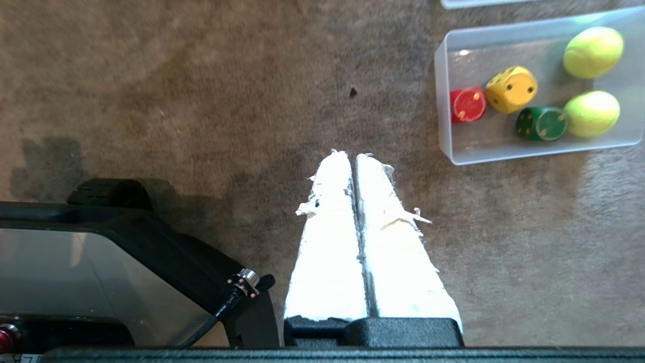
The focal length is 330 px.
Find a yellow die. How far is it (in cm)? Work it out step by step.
Location: (511, 87)
Edge pixels: (500, 72), (523, 107)
Size in the image = sqrt((523 - 500)**2 + (107 - 72)**2) = 42 px
Actual size ~ 5.8 cm
Depth = focal length * actual size / size in the image = 330 * 5.8 / 42 = 45.6 cm
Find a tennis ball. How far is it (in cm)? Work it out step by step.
Location: (594, 49)
Edge pixels: (580, 33), (606, 71)
Size in the image = sqrt((606 - 580)**2 + (71 - 33)**2) = 46 px
Actual size ~ 6.3 cm
Depth = focal length * actual size / size in the image = 330 * 6.3 / 46 = 45.2 cm
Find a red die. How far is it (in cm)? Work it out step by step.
Location: (466, 97)
Edge pixels: (467, 87), (469, 122)
Size in the image = sqrt((469 - 467)**2 + (122 - 87)**2) = 35 px
Actual size ~ 4.7 cm
Depth = focal length * actual size / size in the image = 330 * 4.7 / 35 = 44.3 cm
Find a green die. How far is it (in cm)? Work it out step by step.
Location: (540, 125)
Edge pixels: (541, 107), (541, 140)
Size in the image = 140 - 107 = 33 px
Actual size ~ 4.7 cm
Depth = focal length * actual size / size in the image = 330 * 4.7 / 33 = 47.0 cm
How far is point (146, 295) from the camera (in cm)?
31.3
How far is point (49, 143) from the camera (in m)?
0.53
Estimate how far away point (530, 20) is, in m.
0.48
